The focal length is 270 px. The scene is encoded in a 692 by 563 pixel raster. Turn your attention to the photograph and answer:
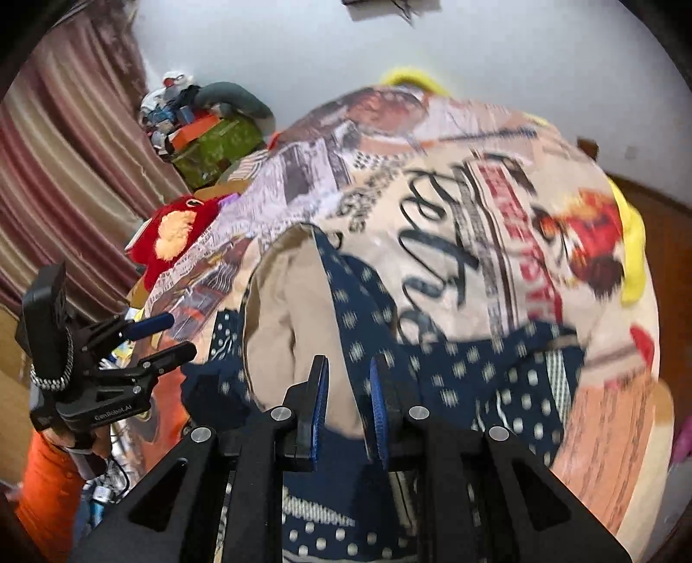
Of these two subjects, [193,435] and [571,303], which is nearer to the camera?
[193,435]

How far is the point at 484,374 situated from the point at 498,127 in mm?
480

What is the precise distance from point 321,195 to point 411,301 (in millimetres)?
295

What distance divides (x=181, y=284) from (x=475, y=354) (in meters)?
0.466

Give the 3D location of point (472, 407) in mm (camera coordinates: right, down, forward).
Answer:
(92, 86, 171)

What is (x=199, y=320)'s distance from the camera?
1.279 ft

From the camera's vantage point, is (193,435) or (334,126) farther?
(334,126)

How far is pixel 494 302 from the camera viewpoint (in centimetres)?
23.3

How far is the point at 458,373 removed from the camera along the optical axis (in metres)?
0.191

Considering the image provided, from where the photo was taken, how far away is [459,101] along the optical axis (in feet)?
1.509

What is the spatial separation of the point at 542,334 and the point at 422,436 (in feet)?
0.567

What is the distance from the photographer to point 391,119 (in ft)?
1.593

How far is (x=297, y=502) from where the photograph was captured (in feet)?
0.591

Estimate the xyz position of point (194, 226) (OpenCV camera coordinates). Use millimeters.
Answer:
(-391, -164, 577)

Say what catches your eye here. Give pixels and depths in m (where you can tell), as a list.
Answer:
- navy cloth (475, 381): 0.179 m
- green bag (216, 143): 1.213 m
- striped curtain (65, 173)

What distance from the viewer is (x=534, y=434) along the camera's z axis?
0.478 ft

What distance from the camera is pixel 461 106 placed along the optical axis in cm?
45.0

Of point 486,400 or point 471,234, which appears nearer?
point 486,400
